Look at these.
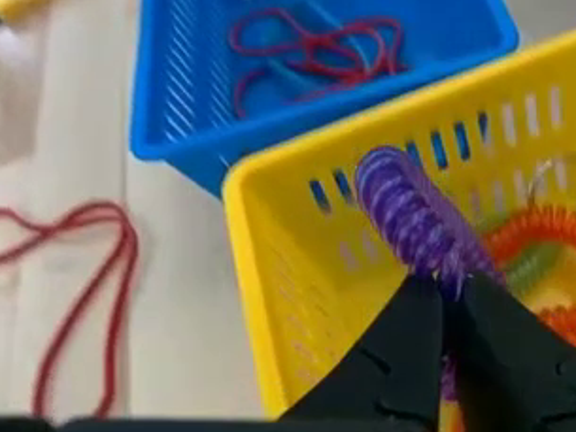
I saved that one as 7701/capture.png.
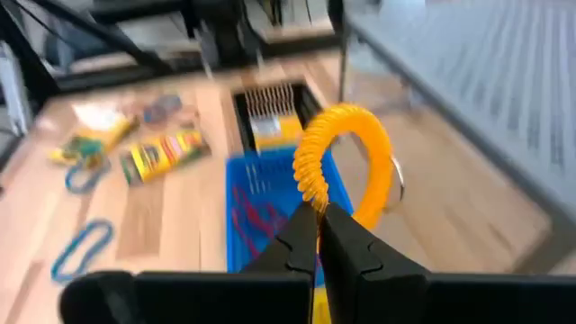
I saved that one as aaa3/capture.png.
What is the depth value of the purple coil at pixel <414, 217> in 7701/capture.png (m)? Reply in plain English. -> Close to 0.102 meters.
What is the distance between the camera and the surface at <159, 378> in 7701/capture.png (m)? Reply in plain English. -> Its depth is about 0.204 meters.
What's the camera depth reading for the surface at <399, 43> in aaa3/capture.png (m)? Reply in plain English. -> Looks like 0.286 meters.
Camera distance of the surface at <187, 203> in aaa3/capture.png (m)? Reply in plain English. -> The camera is 0.352 meters from the surface at <187, 203> in aaa3/capture.png.
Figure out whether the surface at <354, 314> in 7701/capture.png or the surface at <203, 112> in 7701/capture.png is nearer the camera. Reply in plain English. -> I'd say the surface at <354, 314> in 7701/capture.png.
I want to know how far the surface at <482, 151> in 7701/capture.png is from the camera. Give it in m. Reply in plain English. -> Maybe 0.165 meters.
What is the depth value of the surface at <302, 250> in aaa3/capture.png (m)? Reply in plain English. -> 0.068 meters or so.
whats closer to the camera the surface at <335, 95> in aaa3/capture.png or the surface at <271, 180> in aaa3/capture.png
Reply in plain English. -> Should be the surface at <271, 180> in aaa3/capture.png.
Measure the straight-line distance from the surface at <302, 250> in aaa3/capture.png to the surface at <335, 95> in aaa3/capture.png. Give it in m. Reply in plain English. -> They're about 0.469 meters apart.
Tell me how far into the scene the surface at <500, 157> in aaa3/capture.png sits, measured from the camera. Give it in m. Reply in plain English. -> 0.171 meters or so.
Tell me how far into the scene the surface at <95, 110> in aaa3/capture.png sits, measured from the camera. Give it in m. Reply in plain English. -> Approximately 0.520 meters.
